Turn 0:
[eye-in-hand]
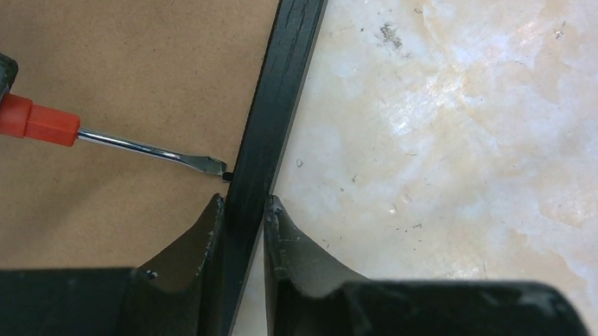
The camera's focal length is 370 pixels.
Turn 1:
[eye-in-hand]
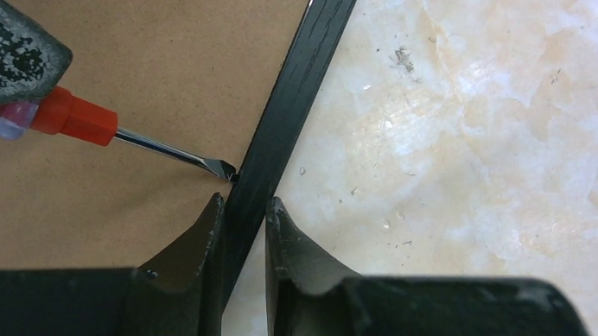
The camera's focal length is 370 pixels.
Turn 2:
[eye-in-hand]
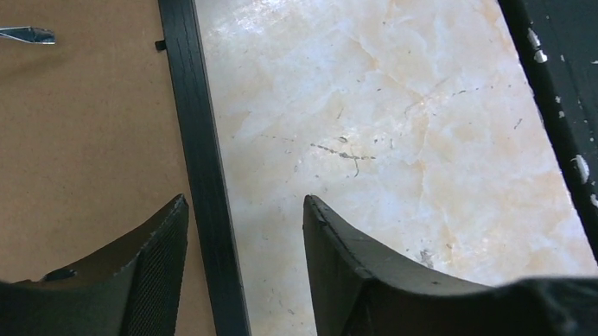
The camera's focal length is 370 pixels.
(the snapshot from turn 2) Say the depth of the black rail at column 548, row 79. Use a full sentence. The camera is separated from the black rail at column 548, row 79 by 17.9 centimeters.
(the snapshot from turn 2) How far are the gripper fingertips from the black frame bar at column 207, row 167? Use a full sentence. The distance separating the black frame bar at column 207, row 167 from the fingertips is 3.8 centimeters.
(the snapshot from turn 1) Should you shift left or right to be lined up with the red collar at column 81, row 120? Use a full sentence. The side of the gripper that the red collar at column 81, row 120 is on is the left.
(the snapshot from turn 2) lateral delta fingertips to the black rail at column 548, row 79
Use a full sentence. The side offset from the fingertips to the black rail at column 548, row 79 works out to 14.7 centimeters right.
